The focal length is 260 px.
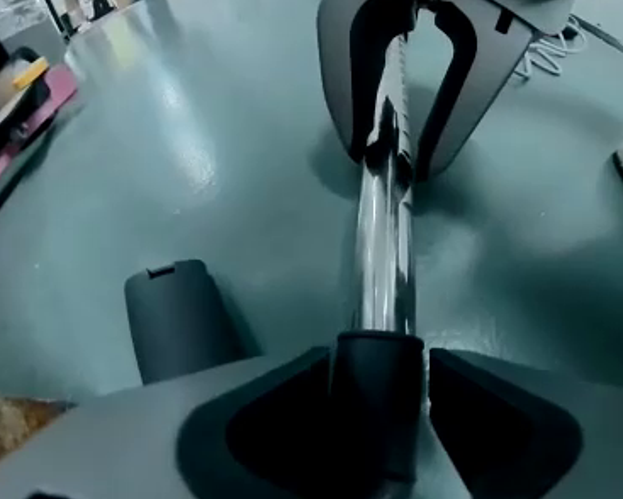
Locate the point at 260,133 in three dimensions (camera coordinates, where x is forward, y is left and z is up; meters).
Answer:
(0.221, 0.049, 0.103)

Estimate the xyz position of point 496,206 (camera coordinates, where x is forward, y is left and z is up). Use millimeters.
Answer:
(151, -132, 30)

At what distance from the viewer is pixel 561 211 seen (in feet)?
0.45

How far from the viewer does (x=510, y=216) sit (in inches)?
5.71

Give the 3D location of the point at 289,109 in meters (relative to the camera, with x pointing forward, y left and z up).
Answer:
(0.231, 0.026, 0.134)

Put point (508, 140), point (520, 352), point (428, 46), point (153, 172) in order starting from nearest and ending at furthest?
point (520, 352)
point (508, 140)
point (153, 172)
point (428, 46)

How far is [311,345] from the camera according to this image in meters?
0.14

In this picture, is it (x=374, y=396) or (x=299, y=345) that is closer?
(x=374, y=396)

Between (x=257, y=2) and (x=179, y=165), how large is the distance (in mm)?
568

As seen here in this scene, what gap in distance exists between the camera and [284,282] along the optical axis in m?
0.15

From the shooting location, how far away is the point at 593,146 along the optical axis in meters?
0.16

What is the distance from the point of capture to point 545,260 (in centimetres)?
12.6

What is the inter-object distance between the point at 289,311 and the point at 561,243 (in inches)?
7.58

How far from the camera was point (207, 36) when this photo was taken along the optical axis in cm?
38.4

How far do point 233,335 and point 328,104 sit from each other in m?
0.14

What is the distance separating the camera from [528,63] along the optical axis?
0.22 m

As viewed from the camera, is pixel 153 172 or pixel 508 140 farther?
pixel 153 172

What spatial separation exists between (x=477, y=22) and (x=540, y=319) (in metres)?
0.17

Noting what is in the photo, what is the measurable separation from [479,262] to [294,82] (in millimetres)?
260

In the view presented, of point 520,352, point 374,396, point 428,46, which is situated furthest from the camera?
point 428,46

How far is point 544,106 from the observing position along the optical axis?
0.19 m

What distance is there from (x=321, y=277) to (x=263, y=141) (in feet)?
0.44

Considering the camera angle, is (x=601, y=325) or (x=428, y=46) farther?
(x=428, y=46)
